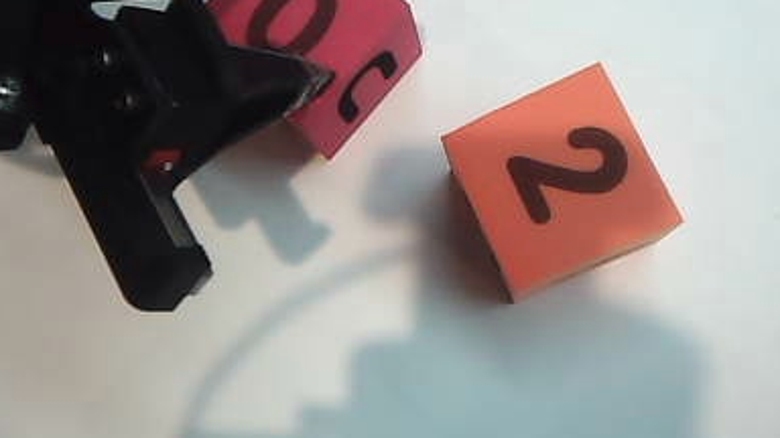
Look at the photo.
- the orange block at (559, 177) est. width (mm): 50
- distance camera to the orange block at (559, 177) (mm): 262
